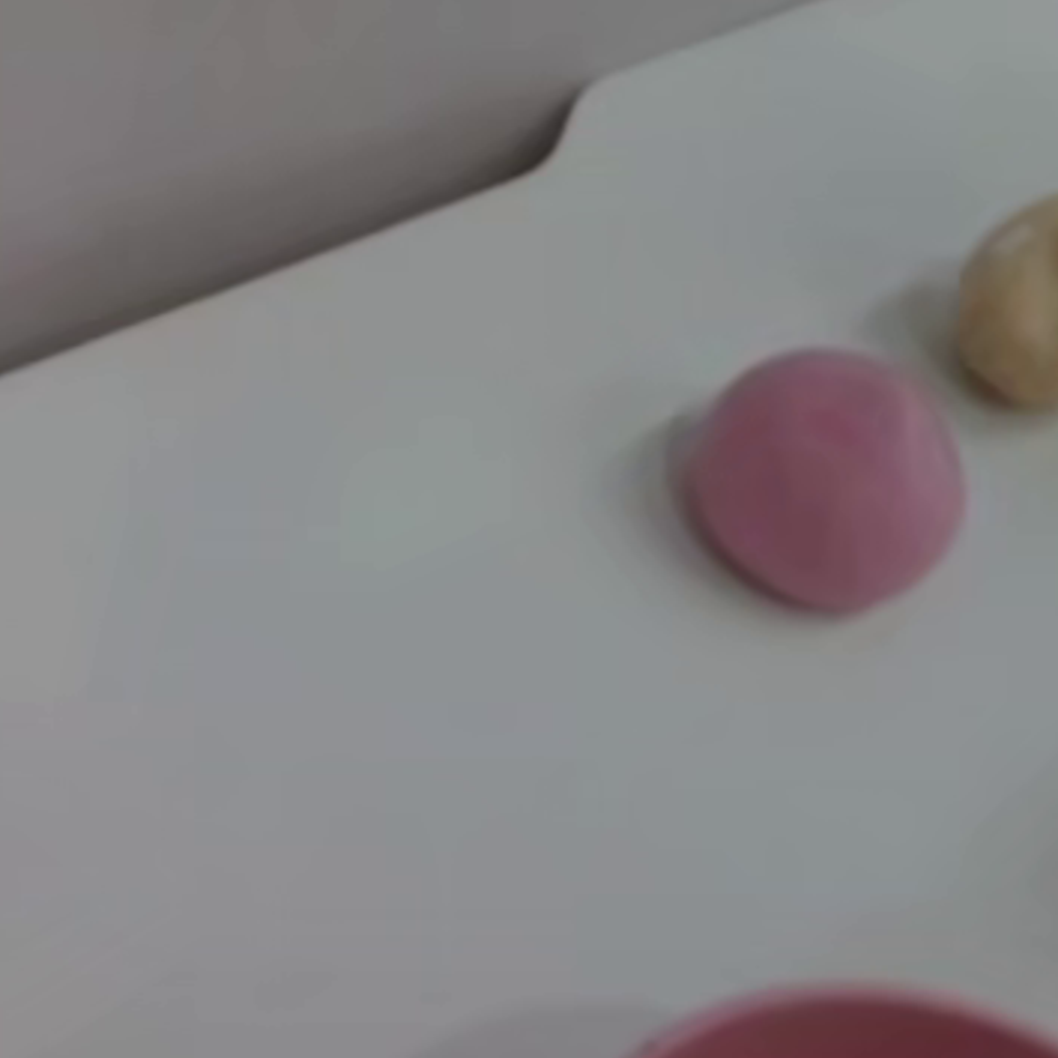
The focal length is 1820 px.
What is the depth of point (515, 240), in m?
0.51
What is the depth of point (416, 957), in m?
0.36
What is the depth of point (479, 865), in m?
0.37
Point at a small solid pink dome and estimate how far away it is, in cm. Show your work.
Pixel: (826, 470)
Opposite edges: (734, 383), (924, 573)
Size in the image = √((924 − 734)² + (573 − 383)²) = 269 px
Actual size ≈ 6.3 cm
Depth = focal length × actual size / size in the image = 1820 × 6.3 / 269 = 42.6 cm
